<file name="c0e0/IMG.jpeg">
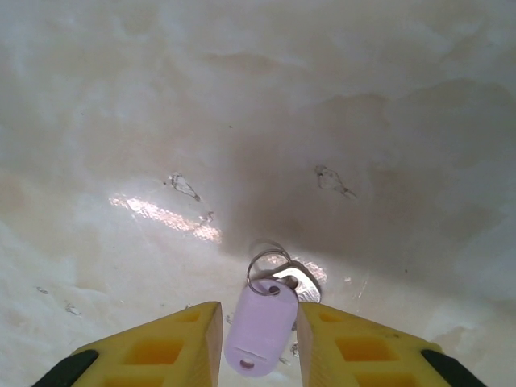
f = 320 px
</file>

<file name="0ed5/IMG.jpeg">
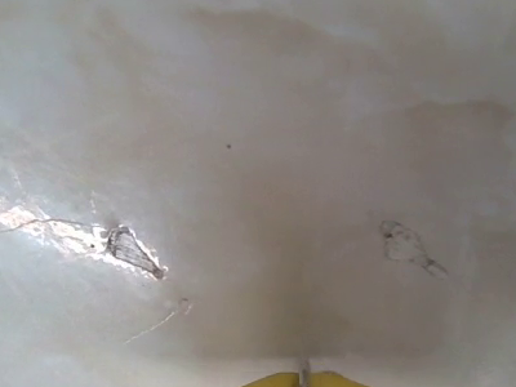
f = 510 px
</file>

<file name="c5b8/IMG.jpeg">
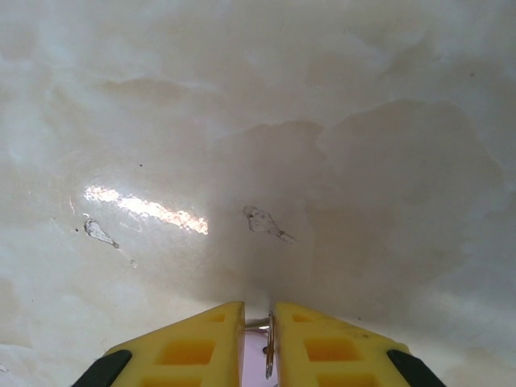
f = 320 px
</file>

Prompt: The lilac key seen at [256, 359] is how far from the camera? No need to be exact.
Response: 11 centimetres

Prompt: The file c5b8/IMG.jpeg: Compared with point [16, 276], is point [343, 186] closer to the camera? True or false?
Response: true

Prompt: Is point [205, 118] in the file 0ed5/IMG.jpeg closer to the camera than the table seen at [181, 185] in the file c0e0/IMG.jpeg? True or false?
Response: true

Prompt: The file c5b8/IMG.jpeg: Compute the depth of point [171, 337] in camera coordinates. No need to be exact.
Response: 7 centimetres

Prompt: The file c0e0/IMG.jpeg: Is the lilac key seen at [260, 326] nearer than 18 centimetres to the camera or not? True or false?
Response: true

